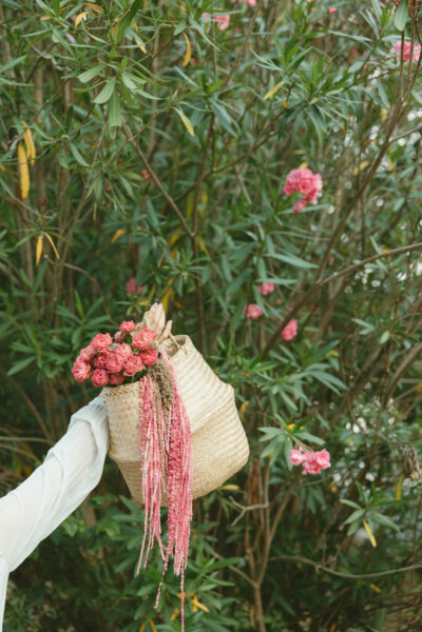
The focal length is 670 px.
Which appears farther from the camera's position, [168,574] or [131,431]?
[168,574]

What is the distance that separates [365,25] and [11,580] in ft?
9.29

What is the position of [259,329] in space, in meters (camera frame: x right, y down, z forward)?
(0.20, 0.05, 2.73)

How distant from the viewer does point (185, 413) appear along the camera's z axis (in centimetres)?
141

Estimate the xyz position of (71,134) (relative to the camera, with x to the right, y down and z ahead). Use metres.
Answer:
(-0.40, -0.52, 1.91)

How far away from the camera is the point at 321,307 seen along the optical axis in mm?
2758

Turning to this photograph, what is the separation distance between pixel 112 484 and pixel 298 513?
0.84m

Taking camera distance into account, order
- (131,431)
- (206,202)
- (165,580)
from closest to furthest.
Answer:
(131,431), (165,580), (206,202)

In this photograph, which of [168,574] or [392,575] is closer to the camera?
[168,574]

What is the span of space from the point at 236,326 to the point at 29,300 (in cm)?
86

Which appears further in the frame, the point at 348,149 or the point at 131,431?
the point at 348,149

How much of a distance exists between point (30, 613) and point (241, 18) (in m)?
2.56

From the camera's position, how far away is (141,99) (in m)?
2.25

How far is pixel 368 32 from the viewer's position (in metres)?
2.56

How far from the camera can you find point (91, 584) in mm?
2773

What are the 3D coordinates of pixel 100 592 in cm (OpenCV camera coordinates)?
(-44, 111, 266)

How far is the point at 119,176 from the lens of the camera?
88.3 inches

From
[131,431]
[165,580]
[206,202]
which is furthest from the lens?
[206,202]

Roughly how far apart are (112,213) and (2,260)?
0.48 m

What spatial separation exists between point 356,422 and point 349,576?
0.56 metres

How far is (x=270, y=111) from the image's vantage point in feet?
7.07

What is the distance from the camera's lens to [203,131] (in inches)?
83.8

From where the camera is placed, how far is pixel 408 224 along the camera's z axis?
2.70 m
